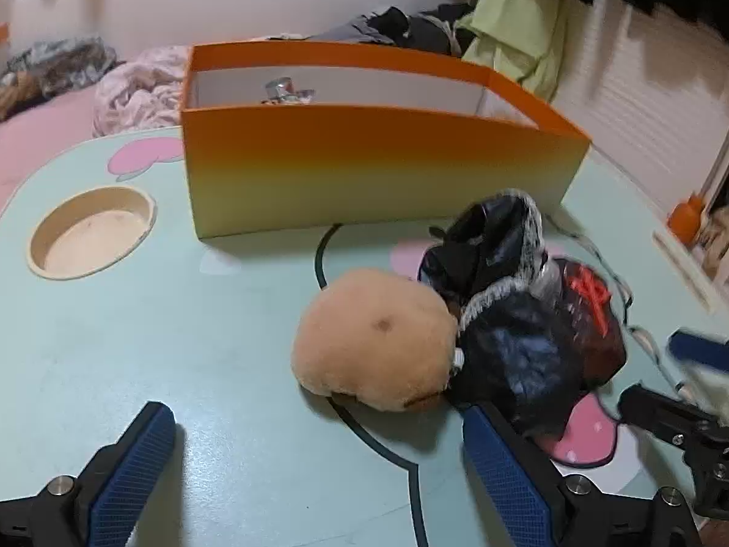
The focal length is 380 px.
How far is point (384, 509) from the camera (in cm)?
10.3
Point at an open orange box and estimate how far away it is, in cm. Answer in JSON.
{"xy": [380, 177], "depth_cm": 16.9}
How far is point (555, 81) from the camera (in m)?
0.802
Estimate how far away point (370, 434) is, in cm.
12.0
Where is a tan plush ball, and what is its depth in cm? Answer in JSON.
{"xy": [373, 337], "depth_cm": 10.6}
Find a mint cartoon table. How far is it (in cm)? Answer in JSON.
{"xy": [137, 350], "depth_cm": 13.1}
